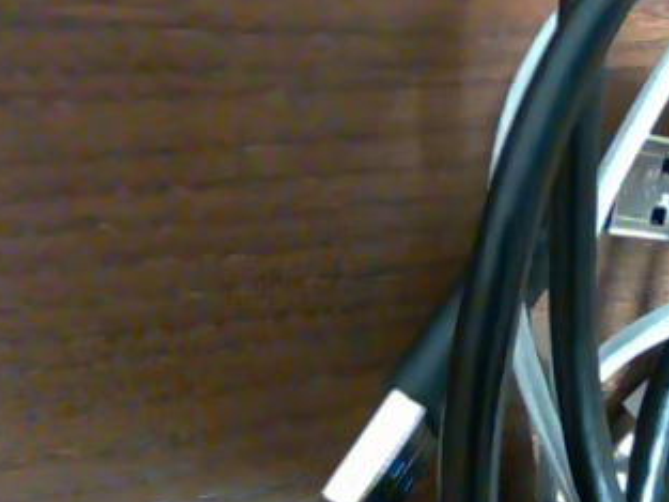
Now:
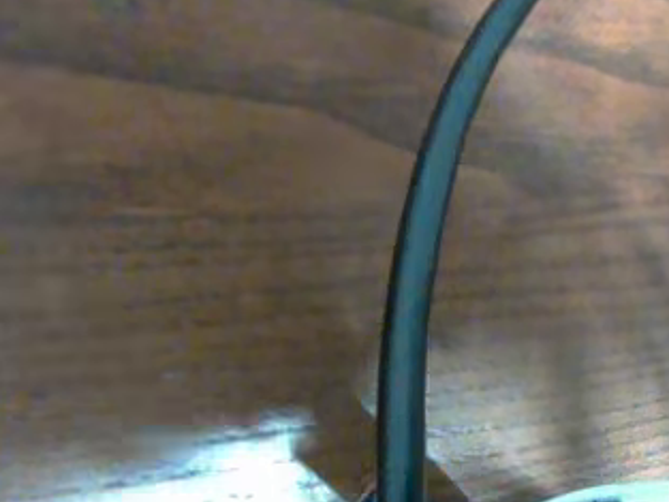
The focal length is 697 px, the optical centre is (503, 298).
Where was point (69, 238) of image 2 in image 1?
out of view
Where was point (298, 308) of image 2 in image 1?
[332, 165]
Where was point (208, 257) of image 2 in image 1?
[202, 85]
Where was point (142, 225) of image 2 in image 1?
[103, 33]
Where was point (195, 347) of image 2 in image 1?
[193, 216]
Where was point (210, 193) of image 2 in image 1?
out of view
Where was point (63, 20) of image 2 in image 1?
out of view
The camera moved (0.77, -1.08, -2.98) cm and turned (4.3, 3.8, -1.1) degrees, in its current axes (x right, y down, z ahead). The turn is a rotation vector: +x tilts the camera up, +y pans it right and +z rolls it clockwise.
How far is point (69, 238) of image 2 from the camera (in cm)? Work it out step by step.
In image 1: out of view, so can't triangulate
Depth by eye ≈ 8.9 cm
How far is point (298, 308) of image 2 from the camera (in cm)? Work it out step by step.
In image 1: (332, 165)
Lens distortion: small
Without the rotation = (332, 165) rotated by (-4.3, -3.8, 1.1) degrees = (287, 213)
Disparity in y = 213 - 308 = -95 px
Pixels from centre = 213 - 298 = -85 px
Depth = (focal length × move down - pixels from centre × move ahead) / disparity = (697 × (-1.08) - (-85) × (-2.98)) / (-95) = (-752.76 - 253.3) / (-95) = -1006.06 / (-95) = 10.6 cm
